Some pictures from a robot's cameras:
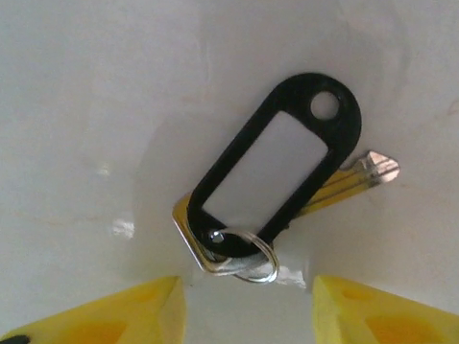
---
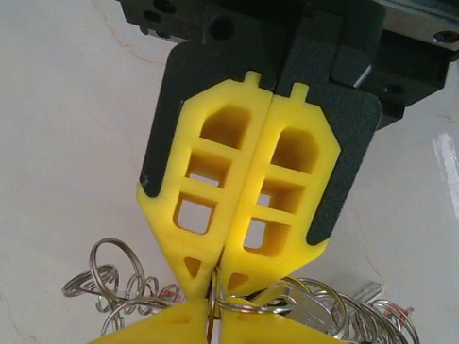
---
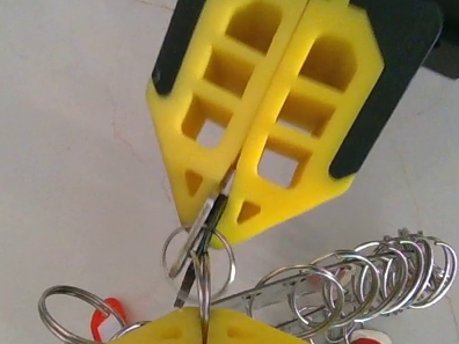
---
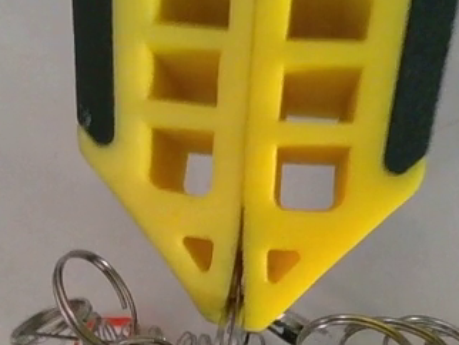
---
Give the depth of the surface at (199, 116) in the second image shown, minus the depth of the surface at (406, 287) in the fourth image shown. -148mm
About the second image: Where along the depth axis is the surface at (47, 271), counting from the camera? 307mm
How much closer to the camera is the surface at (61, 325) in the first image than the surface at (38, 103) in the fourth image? 246mm
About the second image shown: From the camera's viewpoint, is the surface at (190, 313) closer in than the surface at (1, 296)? yes
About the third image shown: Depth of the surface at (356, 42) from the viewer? 94mm
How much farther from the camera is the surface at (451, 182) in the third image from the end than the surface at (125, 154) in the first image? 172mm
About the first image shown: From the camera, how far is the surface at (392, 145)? 83mm
